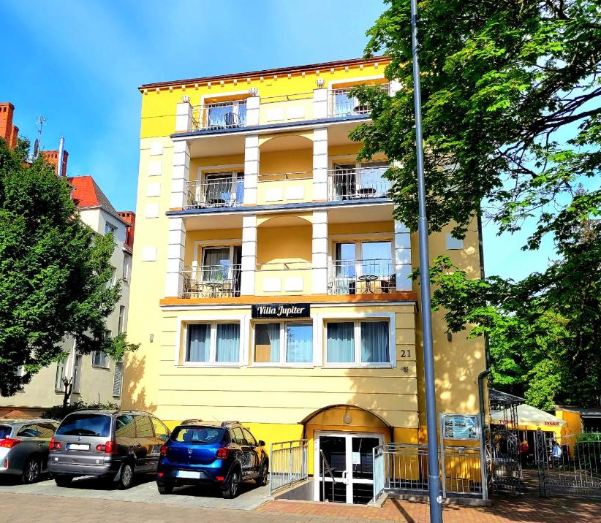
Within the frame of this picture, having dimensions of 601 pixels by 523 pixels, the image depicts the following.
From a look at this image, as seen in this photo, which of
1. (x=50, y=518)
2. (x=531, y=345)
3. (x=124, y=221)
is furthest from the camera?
(x=124, y=221)

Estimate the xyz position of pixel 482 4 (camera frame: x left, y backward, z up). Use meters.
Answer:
(-3.75, -11.90, 5.30)

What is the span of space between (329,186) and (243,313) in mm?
5518

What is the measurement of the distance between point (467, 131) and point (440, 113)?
83 centimetres

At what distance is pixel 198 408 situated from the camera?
19325 millimetres

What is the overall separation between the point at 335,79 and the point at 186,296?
10.1 metres

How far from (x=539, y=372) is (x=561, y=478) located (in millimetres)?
29865

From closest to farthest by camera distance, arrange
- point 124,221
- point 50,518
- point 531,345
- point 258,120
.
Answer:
point 50,518 < point 531,345 < point 258,120 < point 124,221

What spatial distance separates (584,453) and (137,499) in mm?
12267

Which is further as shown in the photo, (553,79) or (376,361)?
(376,361)

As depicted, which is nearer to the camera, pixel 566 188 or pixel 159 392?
pixel 566 188

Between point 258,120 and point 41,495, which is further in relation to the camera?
point 258,120

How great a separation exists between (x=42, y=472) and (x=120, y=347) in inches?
244

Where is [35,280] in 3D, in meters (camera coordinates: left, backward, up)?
(7.47, -16.26, -0.52)

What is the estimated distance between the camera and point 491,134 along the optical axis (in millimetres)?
11628

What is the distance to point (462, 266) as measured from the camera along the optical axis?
64.2ft

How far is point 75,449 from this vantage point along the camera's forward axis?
13.1 m

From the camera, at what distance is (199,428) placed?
13.3 m

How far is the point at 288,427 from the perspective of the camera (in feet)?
61.3

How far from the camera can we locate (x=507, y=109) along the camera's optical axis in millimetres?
11015

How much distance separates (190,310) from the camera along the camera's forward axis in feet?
66.7

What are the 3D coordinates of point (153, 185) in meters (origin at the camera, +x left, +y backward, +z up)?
(5.90, -23.12, 3.06)

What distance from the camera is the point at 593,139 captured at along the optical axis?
11181 mm
